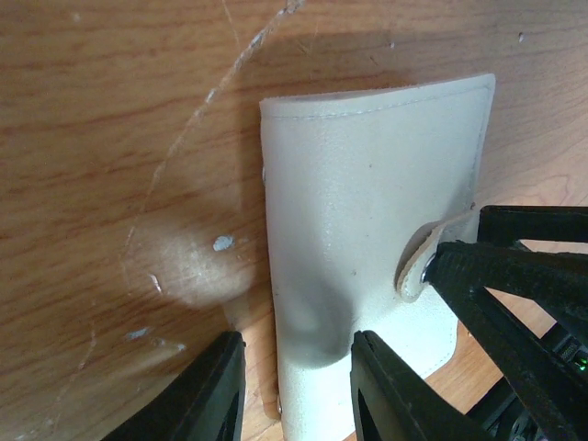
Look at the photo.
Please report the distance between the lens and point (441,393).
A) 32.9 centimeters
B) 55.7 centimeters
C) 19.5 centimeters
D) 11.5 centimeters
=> C) 19.5 centimeters
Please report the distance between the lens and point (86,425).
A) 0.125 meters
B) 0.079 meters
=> B) 0.079 meters
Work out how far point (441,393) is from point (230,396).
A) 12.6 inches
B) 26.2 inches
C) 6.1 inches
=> C) 6.1 inches
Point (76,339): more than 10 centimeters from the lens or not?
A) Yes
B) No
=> B) No
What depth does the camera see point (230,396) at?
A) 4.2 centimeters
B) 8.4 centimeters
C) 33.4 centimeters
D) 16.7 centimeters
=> B) 8.4 centimeters
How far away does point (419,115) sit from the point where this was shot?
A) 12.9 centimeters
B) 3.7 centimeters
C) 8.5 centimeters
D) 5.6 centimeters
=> C) 8.5 centimeters
